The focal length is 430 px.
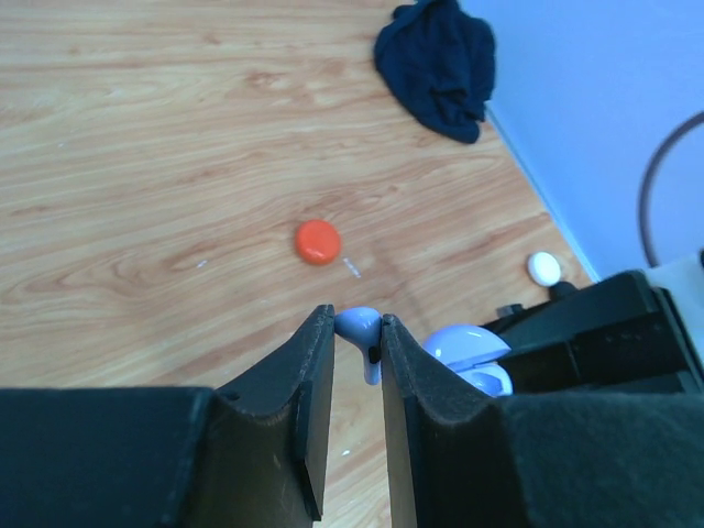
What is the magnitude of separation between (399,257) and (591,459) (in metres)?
0.477

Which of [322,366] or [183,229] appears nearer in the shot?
[322,366]

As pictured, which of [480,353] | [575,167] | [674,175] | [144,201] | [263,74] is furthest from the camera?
[575,167]

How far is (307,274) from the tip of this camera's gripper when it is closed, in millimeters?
299

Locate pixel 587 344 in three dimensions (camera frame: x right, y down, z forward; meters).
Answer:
(0.120, 0.040, 0.222)

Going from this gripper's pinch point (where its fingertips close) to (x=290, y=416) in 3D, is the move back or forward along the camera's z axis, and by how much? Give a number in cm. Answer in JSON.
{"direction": "back", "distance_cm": 8.3}

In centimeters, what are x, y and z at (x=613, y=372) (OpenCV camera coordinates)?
(12.8, 5.2, 21.3)

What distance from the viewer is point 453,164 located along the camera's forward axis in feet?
2.030

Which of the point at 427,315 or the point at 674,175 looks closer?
the point at 427,315

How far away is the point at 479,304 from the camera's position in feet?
1.752

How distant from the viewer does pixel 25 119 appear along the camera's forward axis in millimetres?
378

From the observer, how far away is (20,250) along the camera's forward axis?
0.337 metres

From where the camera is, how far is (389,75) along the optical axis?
0.611 m

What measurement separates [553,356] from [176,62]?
0.480 meters

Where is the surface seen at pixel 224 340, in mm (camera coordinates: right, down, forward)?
(-119, 64, 381)

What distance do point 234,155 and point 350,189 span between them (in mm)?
137

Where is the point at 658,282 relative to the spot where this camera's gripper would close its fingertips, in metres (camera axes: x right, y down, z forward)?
(0.146, -0.012, 0.057)

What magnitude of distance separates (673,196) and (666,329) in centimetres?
53.6

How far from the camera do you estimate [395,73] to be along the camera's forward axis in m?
0.610

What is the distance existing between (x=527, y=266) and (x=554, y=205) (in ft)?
0.584

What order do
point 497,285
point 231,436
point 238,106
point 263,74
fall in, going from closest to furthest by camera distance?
point 231,436, point 238,106, point 263,74, point 497,285

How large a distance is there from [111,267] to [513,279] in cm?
47.2

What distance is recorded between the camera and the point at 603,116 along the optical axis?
65.0cm

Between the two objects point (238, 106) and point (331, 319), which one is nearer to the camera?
point (331, 319)

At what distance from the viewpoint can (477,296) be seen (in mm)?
537

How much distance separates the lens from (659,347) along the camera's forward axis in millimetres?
198

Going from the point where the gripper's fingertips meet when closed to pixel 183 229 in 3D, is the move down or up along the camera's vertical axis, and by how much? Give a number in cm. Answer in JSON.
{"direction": "up", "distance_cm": 5.5}
